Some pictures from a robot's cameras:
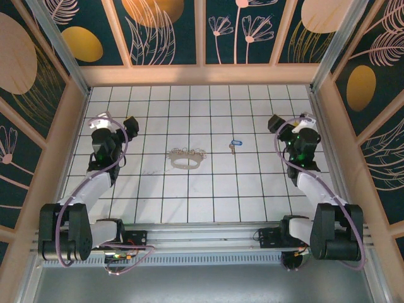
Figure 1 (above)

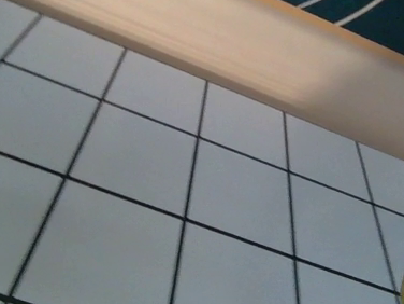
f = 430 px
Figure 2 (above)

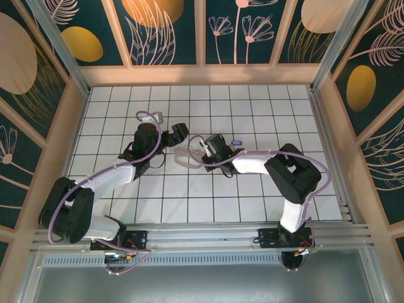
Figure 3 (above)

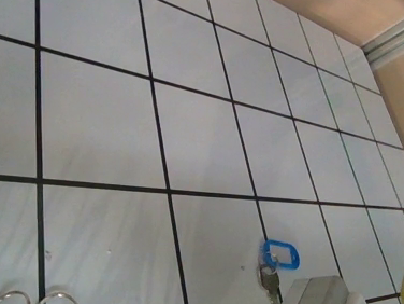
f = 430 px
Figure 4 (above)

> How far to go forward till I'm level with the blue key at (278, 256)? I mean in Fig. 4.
8.1 inches.
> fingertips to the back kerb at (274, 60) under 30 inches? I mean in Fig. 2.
Yes.
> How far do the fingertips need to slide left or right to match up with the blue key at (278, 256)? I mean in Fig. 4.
3.0 inches right.
